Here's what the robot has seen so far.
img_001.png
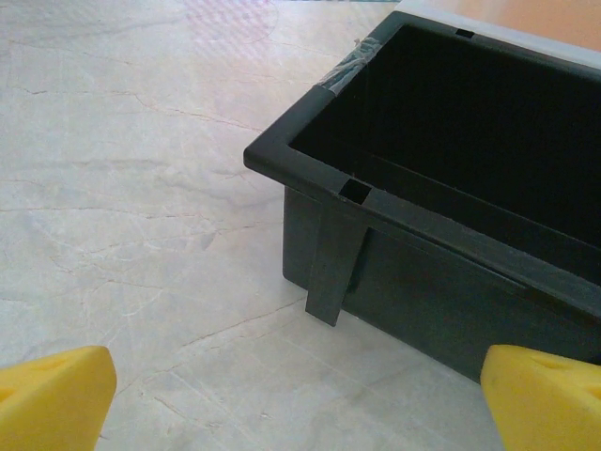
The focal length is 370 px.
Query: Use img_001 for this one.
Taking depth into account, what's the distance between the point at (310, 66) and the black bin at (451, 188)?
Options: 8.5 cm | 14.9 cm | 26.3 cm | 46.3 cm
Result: 14.9 cm
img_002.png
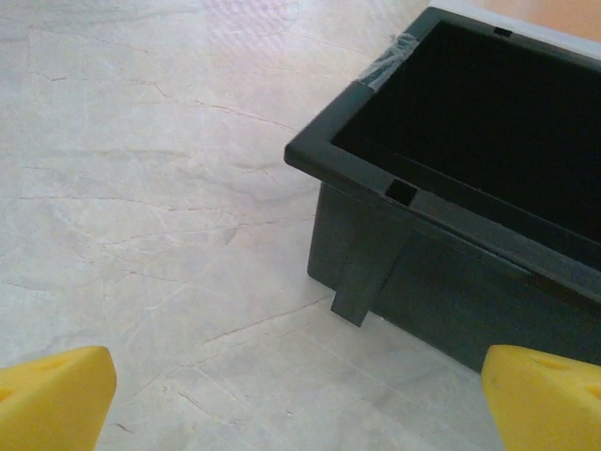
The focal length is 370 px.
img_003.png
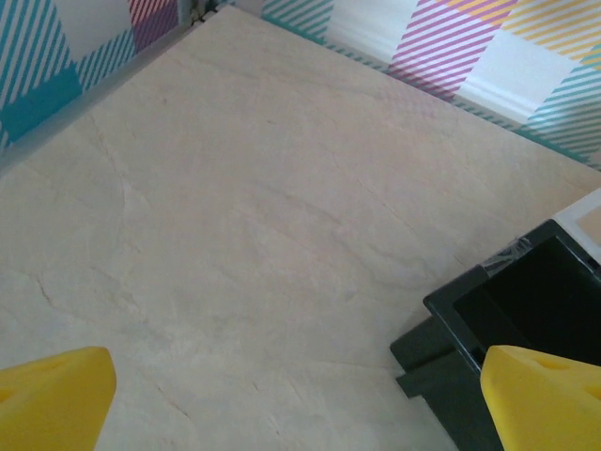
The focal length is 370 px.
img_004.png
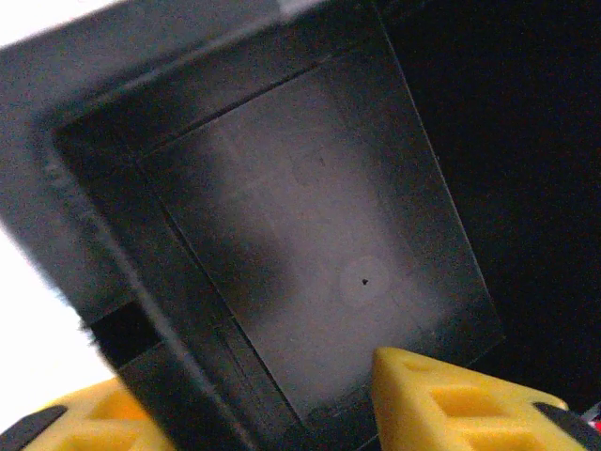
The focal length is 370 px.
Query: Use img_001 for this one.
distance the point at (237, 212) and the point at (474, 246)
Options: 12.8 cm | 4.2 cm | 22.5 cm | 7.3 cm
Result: 12.8 cm
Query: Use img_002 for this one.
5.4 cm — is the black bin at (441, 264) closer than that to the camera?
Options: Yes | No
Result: No
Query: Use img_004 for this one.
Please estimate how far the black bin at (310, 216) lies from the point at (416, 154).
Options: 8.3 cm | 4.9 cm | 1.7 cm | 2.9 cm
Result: 4.9 cm
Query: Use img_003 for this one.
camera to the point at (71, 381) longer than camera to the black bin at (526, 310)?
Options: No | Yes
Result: No
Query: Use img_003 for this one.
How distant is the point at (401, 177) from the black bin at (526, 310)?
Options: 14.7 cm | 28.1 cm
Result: 14.7 cm
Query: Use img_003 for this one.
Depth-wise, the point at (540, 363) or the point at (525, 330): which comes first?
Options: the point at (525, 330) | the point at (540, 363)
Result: the point at (540, 363)
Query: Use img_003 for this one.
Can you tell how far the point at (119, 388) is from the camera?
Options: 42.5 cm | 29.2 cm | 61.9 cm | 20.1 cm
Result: 20.1 cm
